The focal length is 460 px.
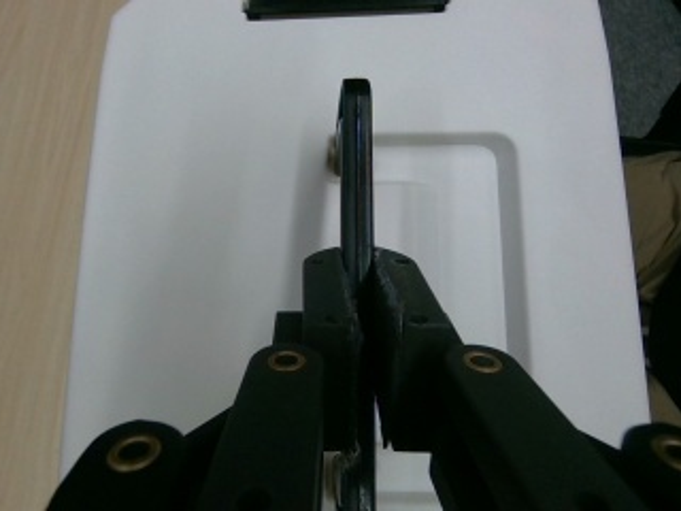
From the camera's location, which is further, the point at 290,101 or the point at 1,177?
the point at 1,177

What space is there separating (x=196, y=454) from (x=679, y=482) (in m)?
0.059

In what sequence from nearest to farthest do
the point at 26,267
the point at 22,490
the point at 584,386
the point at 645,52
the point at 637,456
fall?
1. the point at 637,456
2. the point at 584,386
3. the point at 22,490
4. the point at 26,267
5. the point at 645,52

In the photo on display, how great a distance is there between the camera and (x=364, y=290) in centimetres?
10.6

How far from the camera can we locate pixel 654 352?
0.406m

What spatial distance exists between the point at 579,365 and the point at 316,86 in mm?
152

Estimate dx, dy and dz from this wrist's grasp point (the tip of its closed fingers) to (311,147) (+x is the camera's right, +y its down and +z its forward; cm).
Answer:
(-1.5, -5.2, 7.8)

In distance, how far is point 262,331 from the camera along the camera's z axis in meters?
0.177

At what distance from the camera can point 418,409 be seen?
81mm

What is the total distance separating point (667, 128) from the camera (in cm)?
62.1

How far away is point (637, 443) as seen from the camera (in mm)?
61

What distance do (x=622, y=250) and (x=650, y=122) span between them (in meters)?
1.180

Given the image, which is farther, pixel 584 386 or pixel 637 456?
pixel 584 386

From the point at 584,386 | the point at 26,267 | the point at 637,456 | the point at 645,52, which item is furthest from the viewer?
the point at 645,52

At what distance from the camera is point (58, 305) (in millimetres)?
354

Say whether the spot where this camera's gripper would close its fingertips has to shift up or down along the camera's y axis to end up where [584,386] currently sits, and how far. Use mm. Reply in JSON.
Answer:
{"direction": "down", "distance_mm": 41}

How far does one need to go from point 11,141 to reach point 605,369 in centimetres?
46.9

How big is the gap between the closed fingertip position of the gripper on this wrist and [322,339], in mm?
37

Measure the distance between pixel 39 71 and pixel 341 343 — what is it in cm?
47.4

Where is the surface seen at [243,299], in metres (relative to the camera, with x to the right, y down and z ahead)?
(-0.038, 0.017, 0.180)

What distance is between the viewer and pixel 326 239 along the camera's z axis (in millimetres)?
186

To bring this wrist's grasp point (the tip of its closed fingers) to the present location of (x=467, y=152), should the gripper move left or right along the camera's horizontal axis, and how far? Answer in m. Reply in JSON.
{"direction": "right", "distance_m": 0.049}

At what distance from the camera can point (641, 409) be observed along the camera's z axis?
0.173m

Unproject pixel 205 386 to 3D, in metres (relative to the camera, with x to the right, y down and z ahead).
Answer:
(-0.052, 0.050, 0.173)

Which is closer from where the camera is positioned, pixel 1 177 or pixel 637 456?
pixel 637 456

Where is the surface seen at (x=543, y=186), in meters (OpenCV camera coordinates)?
(0.082, -0.028, 0.191)
